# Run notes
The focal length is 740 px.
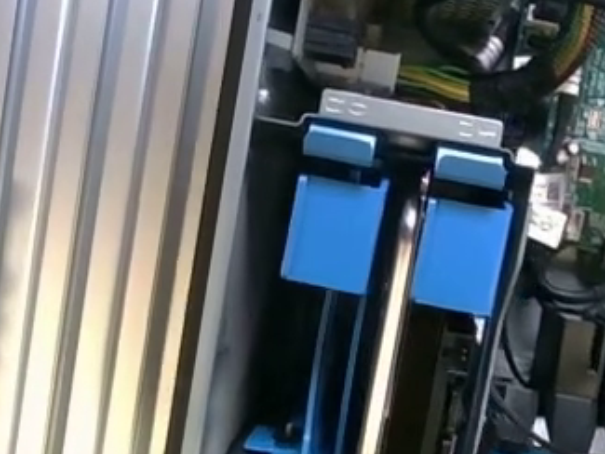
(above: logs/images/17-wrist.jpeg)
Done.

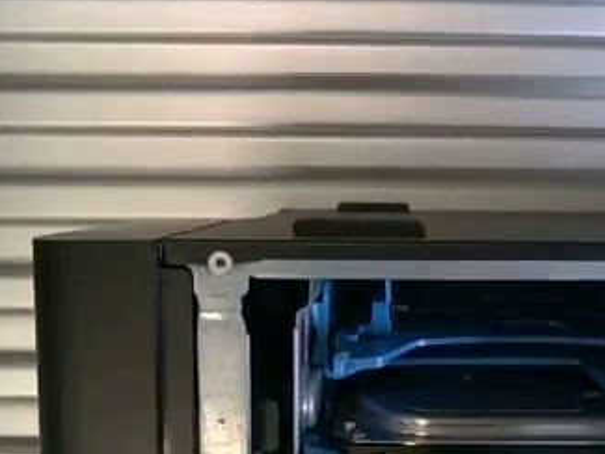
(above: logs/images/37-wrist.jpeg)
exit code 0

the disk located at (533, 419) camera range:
172 mm
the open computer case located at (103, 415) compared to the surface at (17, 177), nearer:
the open computer case located at (103, 415)
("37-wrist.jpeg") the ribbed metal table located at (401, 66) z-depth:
319 mm
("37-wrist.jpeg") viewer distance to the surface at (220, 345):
158 mm
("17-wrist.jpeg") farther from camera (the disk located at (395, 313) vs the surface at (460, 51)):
the surface at (460, 51)
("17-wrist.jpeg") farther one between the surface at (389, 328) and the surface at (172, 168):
the surface at (172, 168)
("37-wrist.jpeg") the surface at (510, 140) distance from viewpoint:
316 mm
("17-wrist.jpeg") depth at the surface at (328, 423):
207 mm
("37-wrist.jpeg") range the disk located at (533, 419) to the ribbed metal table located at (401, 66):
189 mm
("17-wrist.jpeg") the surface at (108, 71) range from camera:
348 mm
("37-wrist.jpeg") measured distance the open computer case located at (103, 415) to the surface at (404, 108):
204 mm
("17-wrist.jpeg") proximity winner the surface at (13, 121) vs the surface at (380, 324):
the surface at (380, 324)
